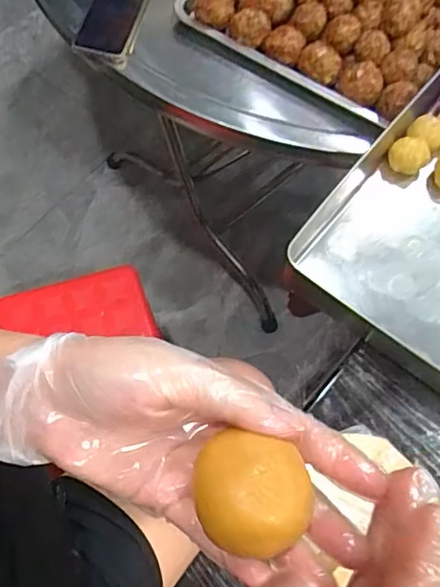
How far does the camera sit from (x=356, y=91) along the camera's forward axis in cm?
78.0

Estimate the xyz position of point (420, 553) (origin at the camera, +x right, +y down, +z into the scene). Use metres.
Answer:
(0.068, 0.090, 0.184)

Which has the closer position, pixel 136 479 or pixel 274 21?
pixel 136 479

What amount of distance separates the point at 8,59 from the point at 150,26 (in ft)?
4.023

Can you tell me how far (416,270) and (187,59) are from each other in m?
0.455

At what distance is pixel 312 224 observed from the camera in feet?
2.203

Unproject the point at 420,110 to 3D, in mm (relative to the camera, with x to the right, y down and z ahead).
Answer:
(244, -224, 734)

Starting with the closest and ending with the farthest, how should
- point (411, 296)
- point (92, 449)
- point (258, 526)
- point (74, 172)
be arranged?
1. point (258, 526)
2. point (92, 449)
3. point (411, 296)
4. point (74, 172)

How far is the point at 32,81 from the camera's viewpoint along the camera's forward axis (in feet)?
5.857

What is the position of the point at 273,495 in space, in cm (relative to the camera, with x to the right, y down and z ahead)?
(2.0, 7.8, 20.3)

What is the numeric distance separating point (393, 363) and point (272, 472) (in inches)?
17.11

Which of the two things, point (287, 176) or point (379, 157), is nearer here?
point (379, 157)

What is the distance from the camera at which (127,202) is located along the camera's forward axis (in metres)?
1.600

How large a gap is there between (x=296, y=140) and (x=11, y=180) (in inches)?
45.30

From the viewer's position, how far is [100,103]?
5.837 feet

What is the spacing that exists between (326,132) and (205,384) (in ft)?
2.074

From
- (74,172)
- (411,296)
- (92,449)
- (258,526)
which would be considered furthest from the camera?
(74,172)

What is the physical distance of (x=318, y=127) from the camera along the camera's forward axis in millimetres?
783

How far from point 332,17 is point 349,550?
2.466 ft

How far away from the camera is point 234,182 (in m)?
1.646

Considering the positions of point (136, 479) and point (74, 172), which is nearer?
point (136, 479)

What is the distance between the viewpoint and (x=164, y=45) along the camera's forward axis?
2.835 ft

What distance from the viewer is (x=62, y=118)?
175.3 cm
